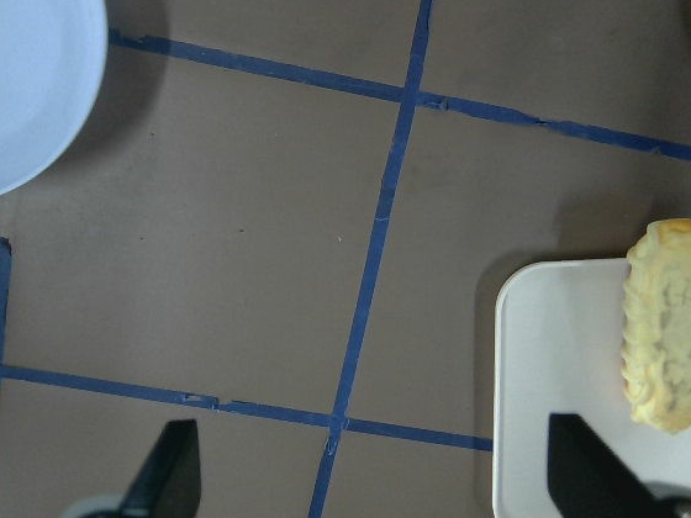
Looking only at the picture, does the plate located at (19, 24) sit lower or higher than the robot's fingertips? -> Higher.
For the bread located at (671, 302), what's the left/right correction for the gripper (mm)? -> 206mm right.
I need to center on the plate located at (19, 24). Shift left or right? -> Left.
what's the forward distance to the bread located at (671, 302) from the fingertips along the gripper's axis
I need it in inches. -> 8.0in.
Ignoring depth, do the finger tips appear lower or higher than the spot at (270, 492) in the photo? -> Higher.
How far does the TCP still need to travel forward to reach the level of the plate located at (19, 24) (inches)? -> 8.5in.
